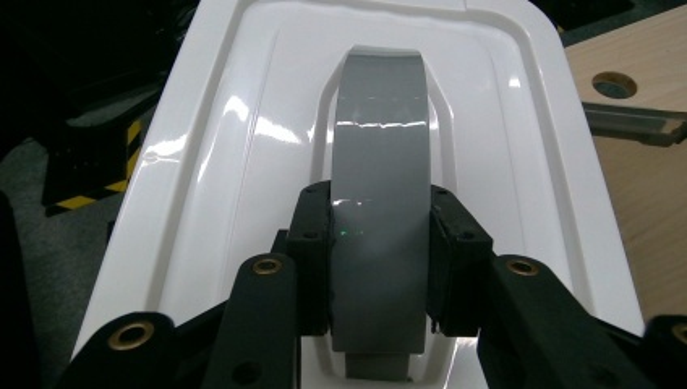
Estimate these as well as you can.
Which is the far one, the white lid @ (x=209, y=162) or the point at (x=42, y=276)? The point at (x=42, y=276)
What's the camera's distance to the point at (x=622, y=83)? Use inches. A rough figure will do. 18 in
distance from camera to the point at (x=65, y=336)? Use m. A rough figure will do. 1.00 m
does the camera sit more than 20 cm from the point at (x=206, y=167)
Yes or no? No
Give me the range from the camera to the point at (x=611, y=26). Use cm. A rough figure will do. 138 cm
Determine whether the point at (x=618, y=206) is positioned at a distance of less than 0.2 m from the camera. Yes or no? No
